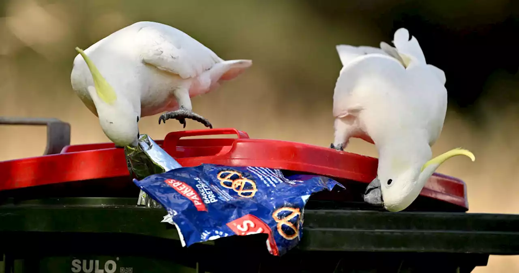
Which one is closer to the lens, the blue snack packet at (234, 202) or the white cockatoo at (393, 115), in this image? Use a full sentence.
In the depth comparison of the blue snack packet at (234, 202) and the white cockatoo at (393, 115), the closer one is the blue snack packet.

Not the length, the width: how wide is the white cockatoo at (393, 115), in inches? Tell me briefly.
Edge to edge, the white cockatoo at (393, 115) spans 7.7 inches.

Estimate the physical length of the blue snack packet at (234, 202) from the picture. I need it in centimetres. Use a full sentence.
The estimated length of the blue snack packet at (234, 202) is 26.2 centimetres.

